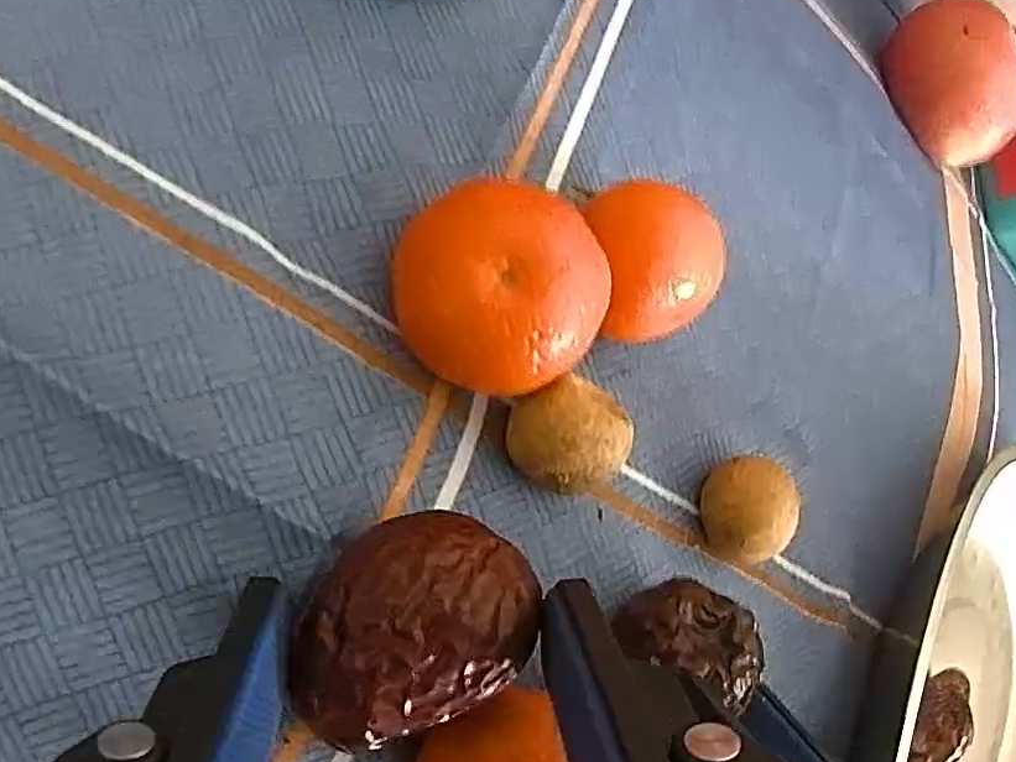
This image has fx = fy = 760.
(1) If you rotated this photo by 180 degrees, would the small brown fruit at (569,434) be the lower of the two, compared with the tangerine at (501,272)?
Solution: No.
(2) Sweeping a ruler's edge bottom-to-top across the picture, which object does it meet first, the tangerine at (501,272) or the small brown fruit at (569,434)?
Solution: The small brown fruit.
